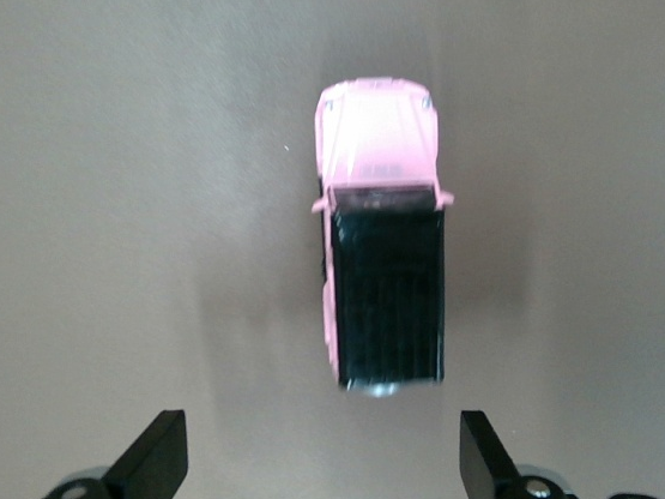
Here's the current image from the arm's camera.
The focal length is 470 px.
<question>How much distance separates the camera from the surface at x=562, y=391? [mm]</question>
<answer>237</answer>
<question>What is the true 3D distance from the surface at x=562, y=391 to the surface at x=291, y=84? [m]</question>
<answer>0.20</answer>
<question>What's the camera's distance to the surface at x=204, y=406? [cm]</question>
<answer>23</answer>
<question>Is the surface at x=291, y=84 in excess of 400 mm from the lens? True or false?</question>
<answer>false</answer>
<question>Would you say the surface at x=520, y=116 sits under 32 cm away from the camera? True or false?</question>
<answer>true</answer>
